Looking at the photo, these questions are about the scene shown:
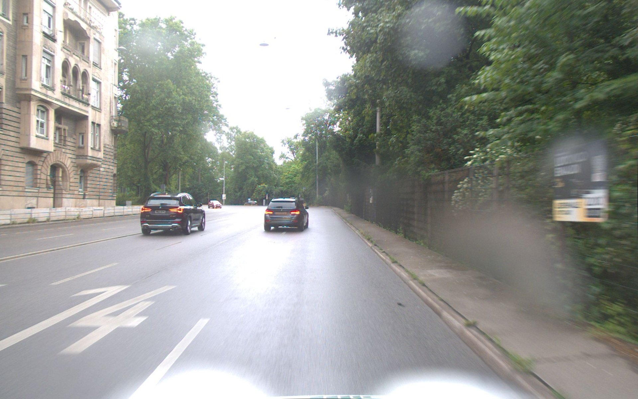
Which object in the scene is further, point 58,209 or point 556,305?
point 58,209

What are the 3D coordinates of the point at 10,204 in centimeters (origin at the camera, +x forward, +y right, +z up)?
(3387, -1983, -48)

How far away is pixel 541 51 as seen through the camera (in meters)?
8.69

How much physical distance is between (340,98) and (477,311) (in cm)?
2805

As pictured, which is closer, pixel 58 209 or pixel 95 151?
pixel 58 209

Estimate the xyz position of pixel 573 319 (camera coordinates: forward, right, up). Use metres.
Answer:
(5.90, 2.74, -1.29)

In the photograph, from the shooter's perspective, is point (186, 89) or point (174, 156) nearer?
point (186, 89)

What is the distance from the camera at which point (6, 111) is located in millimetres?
33443

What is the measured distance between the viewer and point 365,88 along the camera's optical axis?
19697 millimetres

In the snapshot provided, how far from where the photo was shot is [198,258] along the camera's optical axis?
515 inches

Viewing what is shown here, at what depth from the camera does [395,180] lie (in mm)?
21593

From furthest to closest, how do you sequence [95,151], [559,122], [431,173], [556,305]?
[95,151]
[431,173]
[559,122]
[556,305]

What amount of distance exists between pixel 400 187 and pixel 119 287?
41.4 feet

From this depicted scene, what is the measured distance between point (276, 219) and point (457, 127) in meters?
10.7

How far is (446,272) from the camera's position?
974 centimetres

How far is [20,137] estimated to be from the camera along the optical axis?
35.1 m

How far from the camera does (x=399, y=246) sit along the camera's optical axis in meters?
15.2

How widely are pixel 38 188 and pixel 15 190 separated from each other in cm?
284

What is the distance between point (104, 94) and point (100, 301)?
4249 centimetres

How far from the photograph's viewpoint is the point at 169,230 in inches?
804

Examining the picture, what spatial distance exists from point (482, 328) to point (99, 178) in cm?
4705

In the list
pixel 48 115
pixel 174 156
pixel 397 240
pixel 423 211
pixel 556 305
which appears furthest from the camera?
pixel 174 156

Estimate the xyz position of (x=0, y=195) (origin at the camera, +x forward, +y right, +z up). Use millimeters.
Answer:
(32823, -19804, 34)
